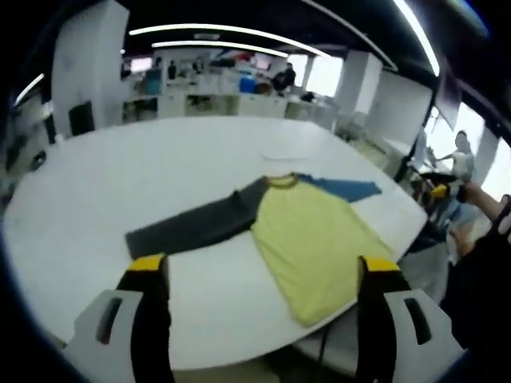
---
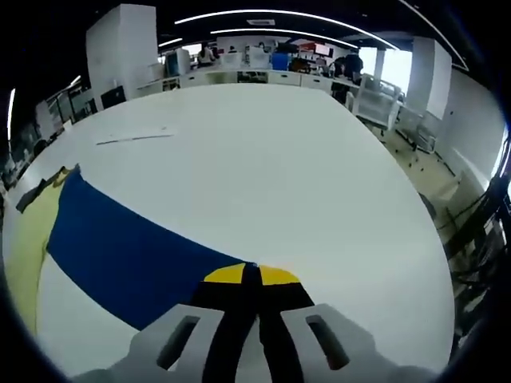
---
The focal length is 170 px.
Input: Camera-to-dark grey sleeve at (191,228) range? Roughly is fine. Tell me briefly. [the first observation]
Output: About 36 cm from the camera.
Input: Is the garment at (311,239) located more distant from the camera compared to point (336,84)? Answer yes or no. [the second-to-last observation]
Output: No
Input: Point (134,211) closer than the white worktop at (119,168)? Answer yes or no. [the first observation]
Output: Yes
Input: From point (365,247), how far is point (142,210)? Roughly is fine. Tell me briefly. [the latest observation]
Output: Around 23 cm, point to point.
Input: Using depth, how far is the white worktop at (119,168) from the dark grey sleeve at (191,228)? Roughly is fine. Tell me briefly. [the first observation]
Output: I'd say 41 cm.
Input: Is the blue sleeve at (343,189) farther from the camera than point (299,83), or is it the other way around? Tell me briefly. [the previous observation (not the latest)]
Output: Point (299,83) lies farther out.
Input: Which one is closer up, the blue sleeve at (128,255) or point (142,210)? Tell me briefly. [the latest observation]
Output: The blue sleeve at (128,255) is closest.
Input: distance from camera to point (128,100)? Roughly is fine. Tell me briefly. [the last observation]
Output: I'd estimate 187 cm.
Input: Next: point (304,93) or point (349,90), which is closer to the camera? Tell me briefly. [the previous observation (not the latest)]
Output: Point (304,93), by the look of it.
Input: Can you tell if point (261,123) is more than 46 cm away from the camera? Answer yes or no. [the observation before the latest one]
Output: Yes
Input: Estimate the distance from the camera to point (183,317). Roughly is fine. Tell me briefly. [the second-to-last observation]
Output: Approximately 20 cm.
